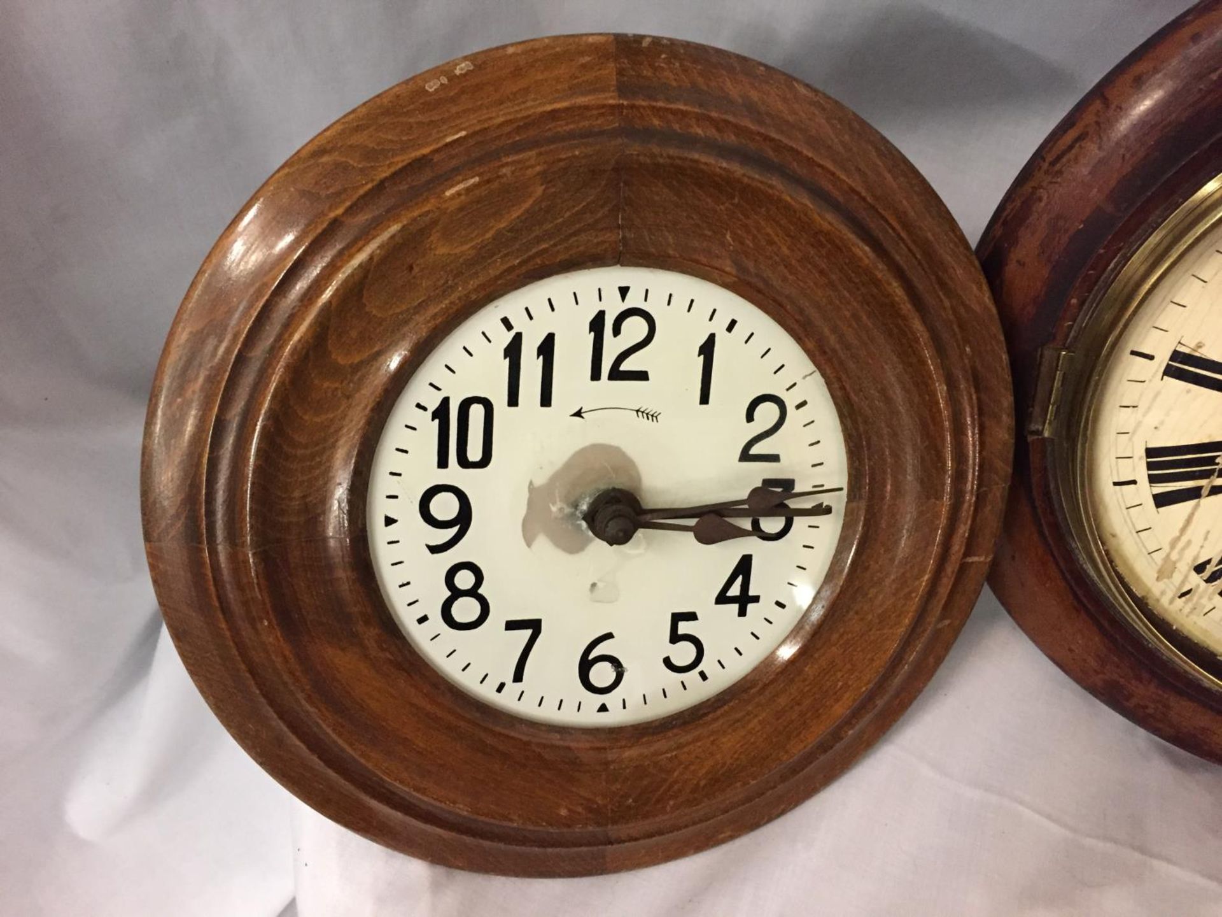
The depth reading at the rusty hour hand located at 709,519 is 52.6 cm.
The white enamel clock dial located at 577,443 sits 52.7 cm from the camera.
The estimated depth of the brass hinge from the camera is 56.0 cm.
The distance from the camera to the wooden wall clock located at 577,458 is 52.9 cm.
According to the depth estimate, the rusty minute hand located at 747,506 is 53.8 cm from the camera.
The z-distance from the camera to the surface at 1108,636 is 59.2 cm.
